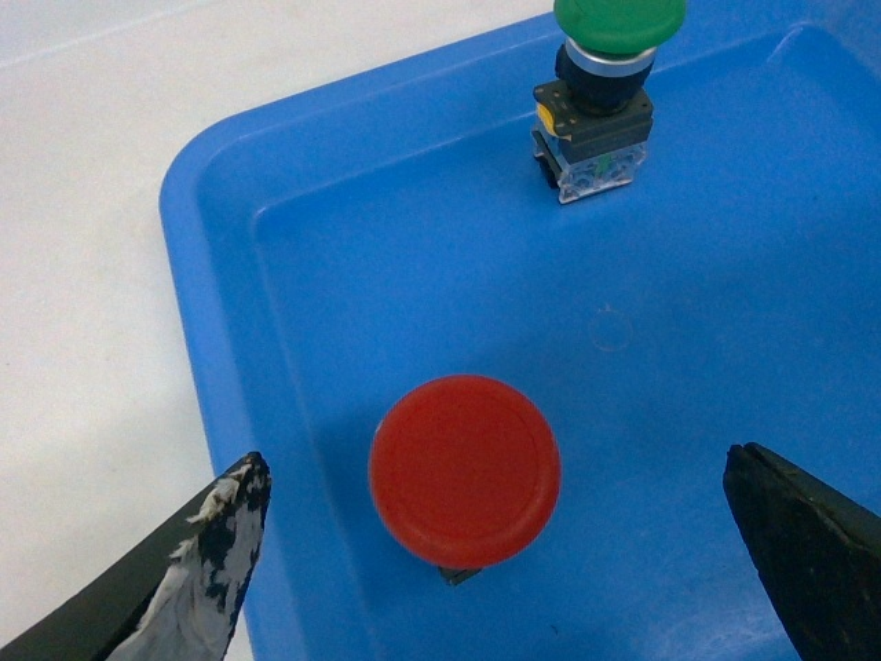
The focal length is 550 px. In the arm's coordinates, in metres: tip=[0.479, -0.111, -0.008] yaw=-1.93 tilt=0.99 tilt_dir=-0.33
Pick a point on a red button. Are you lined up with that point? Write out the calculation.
Red button: pixel (465, 471)
Spot straight below the gripper: (502, 476)
Offset right in the picture ≈ -0.007 m
Offset up in the picture ≈ 0.002 m
Picture right, in the arm's axes = (cos(yaw), sin(yaw)) = (cos(-1.93), sin(-1.93)) = (-0.352, -0.936)
Picture up, in the arm's axes = (-sin(yaw), cos(yaw)) = (0.936, -0.352)
Move = offset right × picture right + offset up × picture up = -0.007 × (-0.352, -0.936) + 0.002 × (0.936, -0.352) = (0.004, 0.006) m
Goal = tip + move = (0.479, -0.111) + (0.004, 0.006) = (0.483, -0.105) m
Distance to move = √(0.004² + 0.006²) = 0.007 m
Lined up (within 0.02 m)? 0.007 < 0.02, so yes
